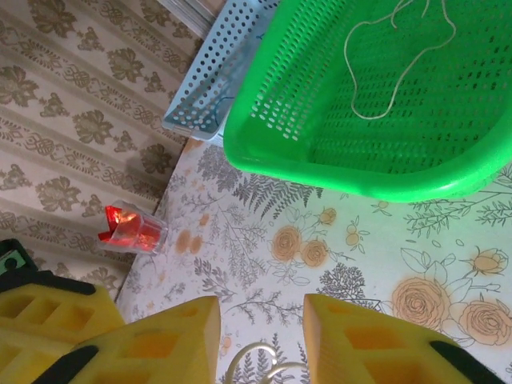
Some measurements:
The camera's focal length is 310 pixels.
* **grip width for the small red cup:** 0.10 meters.
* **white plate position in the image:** Not in view.
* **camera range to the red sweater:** Not in this picture.
